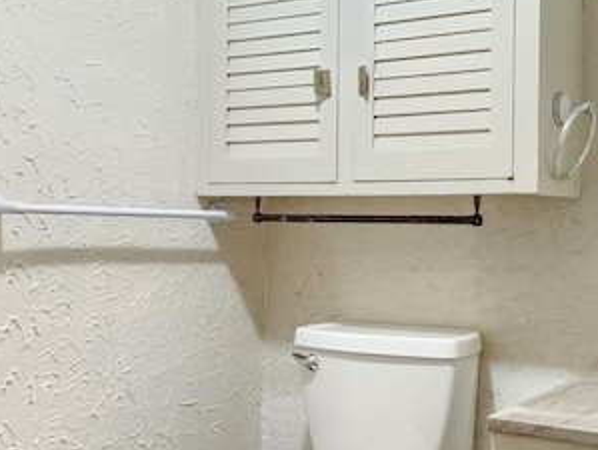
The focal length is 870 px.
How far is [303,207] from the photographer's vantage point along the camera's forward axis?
7.25ft

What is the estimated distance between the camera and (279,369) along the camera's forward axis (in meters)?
2.28

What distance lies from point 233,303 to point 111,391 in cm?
42

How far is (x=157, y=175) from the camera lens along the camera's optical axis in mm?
2002

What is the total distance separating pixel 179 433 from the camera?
2.07 meters

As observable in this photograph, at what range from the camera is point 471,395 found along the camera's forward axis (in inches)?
73.7

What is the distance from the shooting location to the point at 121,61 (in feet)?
6.25

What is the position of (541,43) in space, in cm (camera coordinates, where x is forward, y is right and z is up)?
(160, 46, 35)

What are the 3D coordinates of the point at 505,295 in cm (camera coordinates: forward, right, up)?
(192, 46, -16)

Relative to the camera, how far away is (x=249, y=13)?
79.2 inches

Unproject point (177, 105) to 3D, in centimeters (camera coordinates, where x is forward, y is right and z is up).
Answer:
(205, -28, 28)

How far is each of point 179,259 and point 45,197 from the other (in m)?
0.40

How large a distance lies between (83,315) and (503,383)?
3.01ft

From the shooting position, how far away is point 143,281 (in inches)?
77.7

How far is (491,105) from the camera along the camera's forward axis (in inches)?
65.6

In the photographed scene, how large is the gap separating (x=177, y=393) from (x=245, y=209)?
1.60 feet

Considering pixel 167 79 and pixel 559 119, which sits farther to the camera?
pixel 167 79

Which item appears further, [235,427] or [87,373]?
[235,427]

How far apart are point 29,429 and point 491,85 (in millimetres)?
1114

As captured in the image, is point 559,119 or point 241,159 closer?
point 559,119

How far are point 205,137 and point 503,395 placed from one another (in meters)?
0.92
